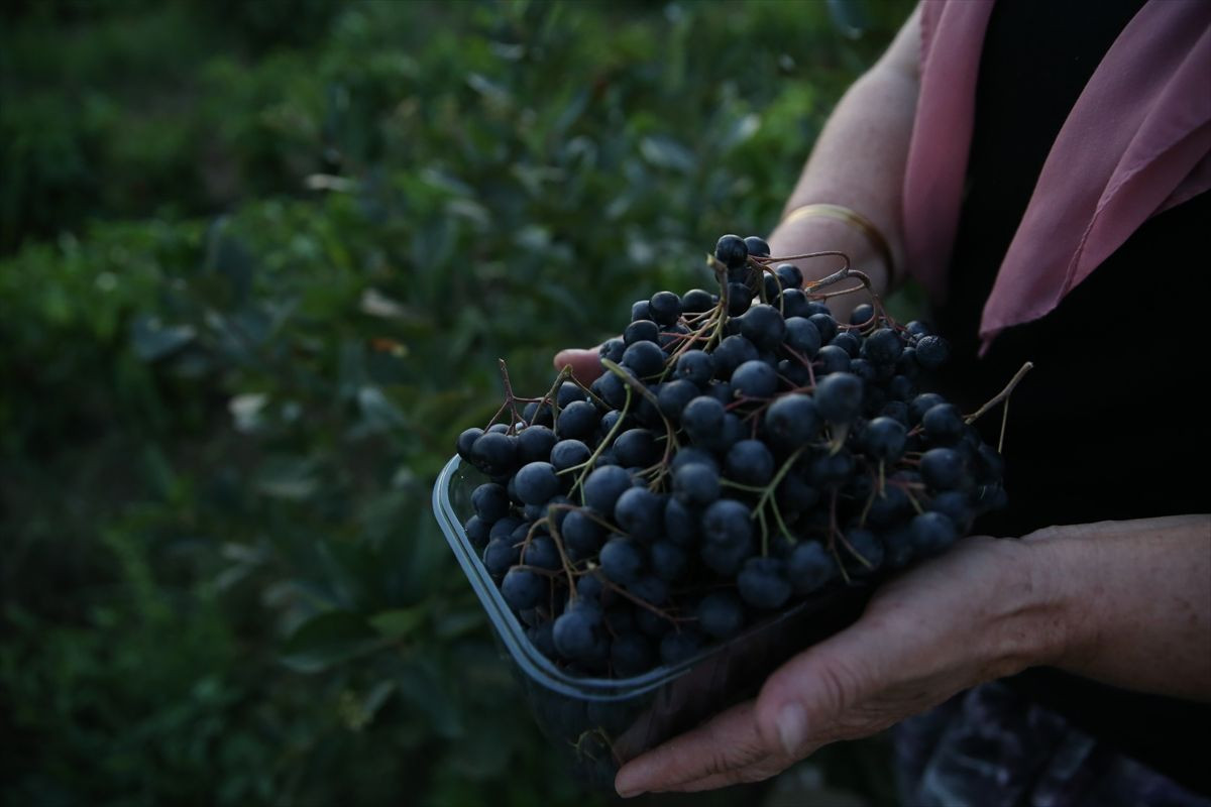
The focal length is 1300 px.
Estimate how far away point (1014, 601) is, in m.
0.500
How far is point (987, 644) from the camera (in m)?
0.503
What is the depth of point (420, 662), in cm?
75.8
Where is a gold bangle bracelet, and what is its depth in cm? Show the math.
Position in the image: (849, 220)
Endpoints: (801, 205), (890, 247)
Apparent span = √((890 − 801)² + (247 − 205)²) = 98 px
Actual span ≈ 5.2 cm
Distance from the camera = focal length × actual span ÷ apparent span = 1300 × 5.2 ÷ 98 = 69.0 cm
